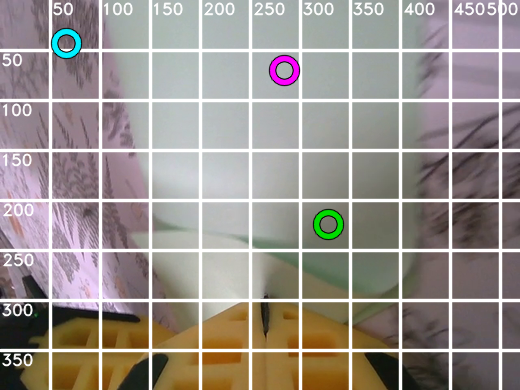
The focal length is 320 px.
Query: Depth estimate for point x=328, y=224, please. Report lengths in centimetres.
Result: Approximately 7.2 centimetres.
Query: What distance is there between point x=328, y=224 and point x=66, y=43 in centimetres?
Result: Roughly 15.0 centimetres.
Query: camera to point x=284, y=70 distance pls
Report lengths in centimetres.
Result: Looks like 6.9 centimetres.
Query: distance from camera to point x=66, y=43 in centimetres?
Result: I'd estimate 14.5 centimetres.
